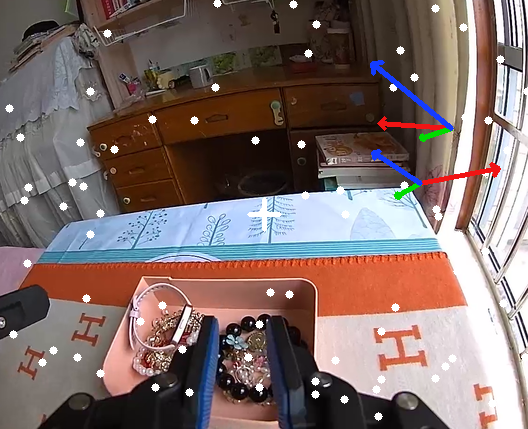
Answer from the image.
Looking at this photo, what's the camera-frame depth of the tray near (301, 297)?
10.0 in

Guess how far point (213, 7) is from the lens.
45.9 in

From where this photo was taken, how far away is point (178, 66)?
53.7 in

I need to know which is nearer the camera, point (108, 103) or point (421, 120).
point (421, 120)

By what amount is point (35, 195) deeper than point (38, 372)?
36.2 in

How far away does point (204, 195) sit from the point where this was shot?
54.8 in

